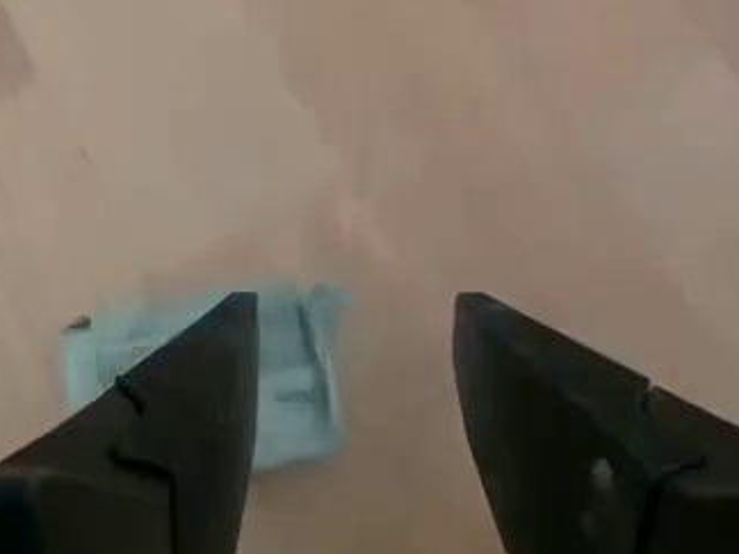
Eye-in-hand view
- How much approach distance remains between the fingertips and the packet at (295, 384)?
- Close to 2.6 cm.
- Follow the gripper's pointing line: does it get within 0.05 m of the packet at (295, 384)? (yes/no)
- Yes.
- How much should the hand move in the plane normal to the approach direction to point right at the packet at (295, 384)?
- Go 0.8 cm left and 3.0 cm down.
